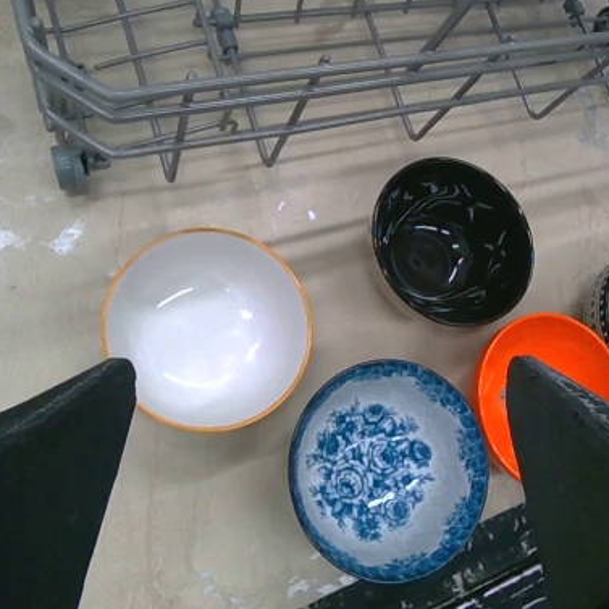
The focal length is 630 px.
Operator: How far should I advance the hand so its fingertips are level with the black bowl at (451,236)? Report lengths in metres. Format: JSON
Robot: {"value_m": 0.233}
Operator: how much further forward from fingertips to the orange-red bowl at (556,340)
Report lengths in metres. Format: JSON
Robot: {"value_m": 0.166}
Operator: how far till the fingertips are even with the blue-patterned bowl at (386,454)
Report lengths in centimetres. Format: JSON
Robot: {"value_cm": 9.7}
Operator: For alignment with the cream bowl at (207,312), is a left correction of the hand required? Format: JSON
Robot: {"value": true}
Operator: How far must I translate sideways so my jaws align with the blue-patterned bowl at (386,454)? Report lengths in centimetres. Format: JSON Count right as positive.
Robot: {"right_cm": 3.0}
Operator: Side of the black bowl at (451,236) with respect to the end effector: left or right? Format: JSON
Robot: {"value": "right"}
